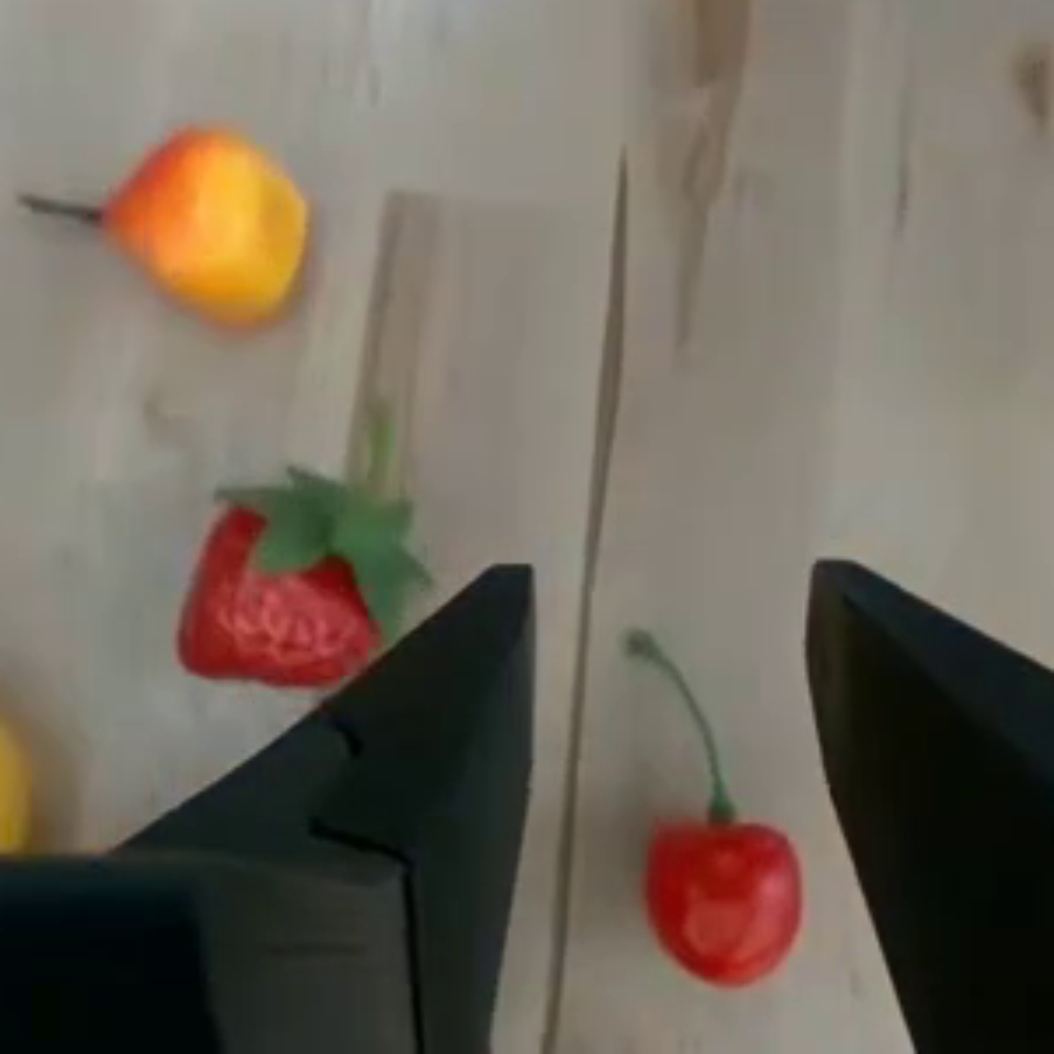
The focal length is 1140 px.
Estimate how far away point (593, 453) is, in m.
0.203
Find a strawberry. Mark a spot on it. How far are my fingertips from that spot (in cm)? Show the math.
Where the fingertips would meet: at (695, 628), depth ≈ 10.9 cm
Strawberry: at (306, 576), depth ≈ 16.6 cm
Forward = object depth − fingertip depth = 16.6 − 10.9 = 5.7 cm
Right of the fingertips ≈ -5.1 cm
Down from the fingertips ≈ 0.2 cm
Distance = √(forward² + right² + down²) = √(5.7² + (-5.1)² + 0.2²) = 7.7 cm
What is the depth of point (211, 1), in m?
0.218
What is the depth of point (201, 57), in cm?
21.5
